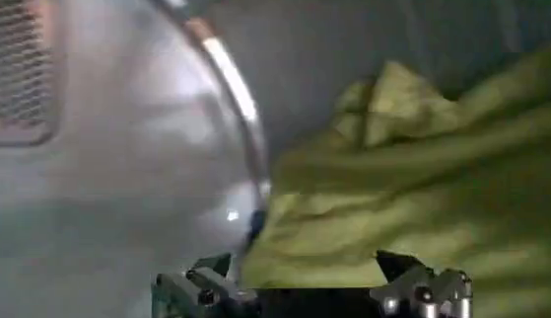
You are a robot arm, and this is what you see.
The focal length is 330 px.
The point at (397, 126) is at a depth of 22.5 centimetres.
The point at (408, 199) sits 22.3 centimetres from the camera.
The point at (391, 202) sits 22.6 centimetres from the camera.
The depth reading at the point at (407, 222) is 22.3 centimetres.
